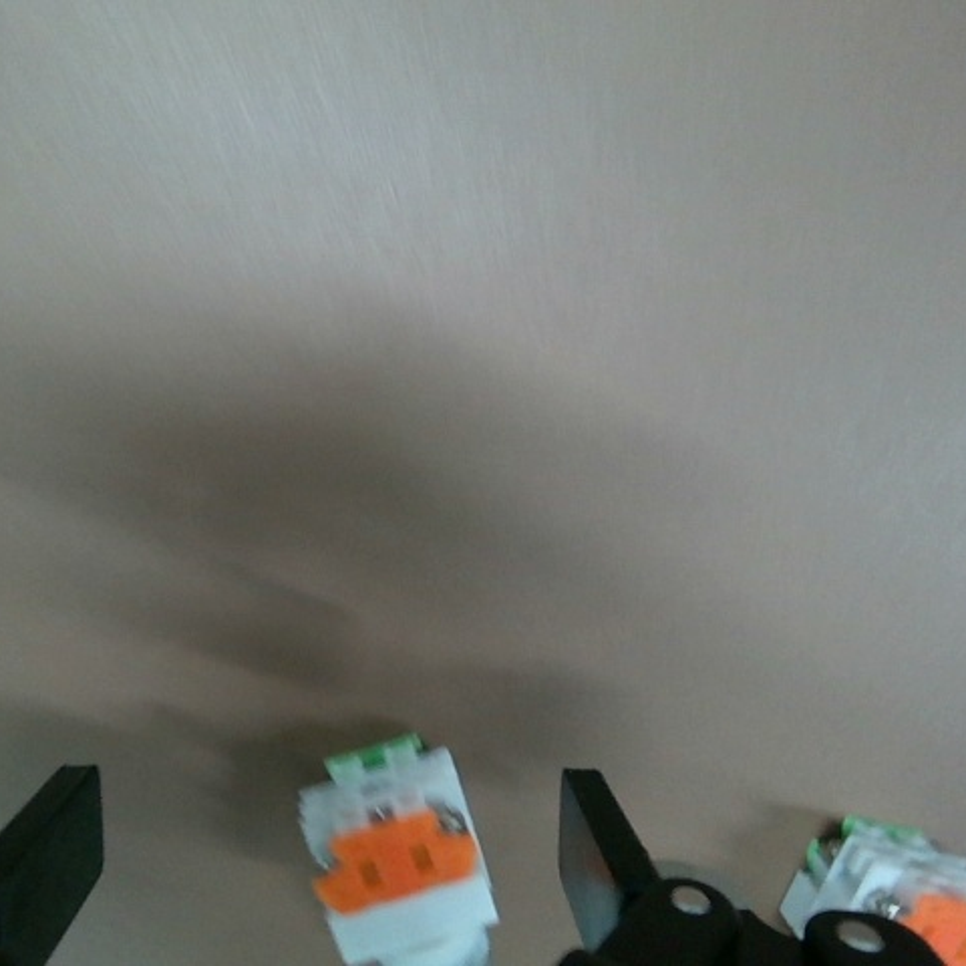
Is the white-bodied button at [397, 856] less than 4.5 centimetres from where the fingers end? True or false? True.
